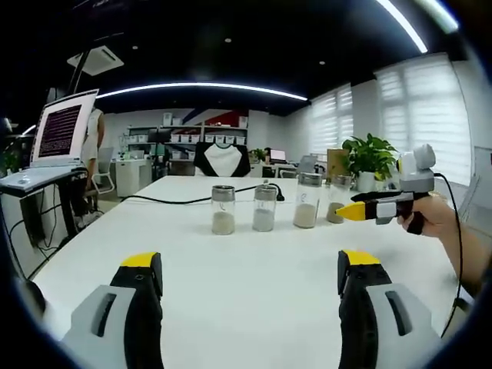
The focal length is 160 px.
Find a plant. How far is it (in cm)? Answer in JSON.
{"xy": [371, 155], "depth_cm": 72.4}
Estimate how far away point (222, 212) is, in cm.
28.8
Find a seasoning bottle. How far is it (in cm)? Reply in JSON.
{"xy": [310, 181], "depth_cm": 32.3}
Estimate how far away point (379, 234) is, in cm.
28.4
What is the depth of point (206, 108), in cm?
460.6
